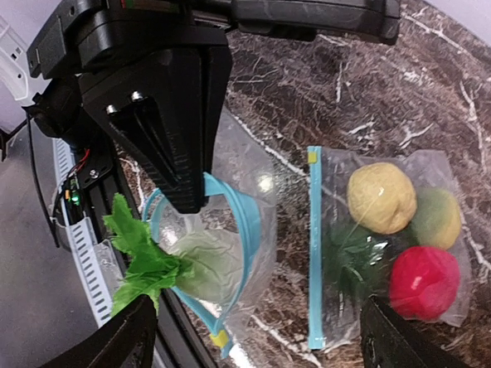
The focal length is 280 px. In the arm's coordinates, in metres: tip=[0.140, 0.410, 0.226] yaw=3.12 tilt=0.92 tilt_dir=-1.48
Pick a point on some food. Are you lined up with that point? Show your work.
Food: pixel (382, 197)
Where the gripper would land if lowered straight down: (288, 305)
Offset right in the image ≈ 0.096 m
Offset up in the image ≈ 0.092 m
Image right, in the arm's axes = (cos(yaw), sin(yaw)) = (cos(3.12), sin(3.12)) = (-1.000, 0.022)
Image up, in the arm's axes = (-sin(yaw), cos(yaw)) = (-0.022, -1.000)
Move = offset right × image right + offset up × image up = 0.096 × (-1.000, 0.022) + 0.092 × (-0.022, -1.000) = (-0.098, -0.090) m
Target = tip + move = (0.140, 0.410) + (-0.098, -0.090) = (0.042, 0.320) m
Distance to move = √((-0.098)² + (-0.090)²) = 0.133 m
Lined up (within 0.02 m)? 0.133 ≥ 0.02, so no
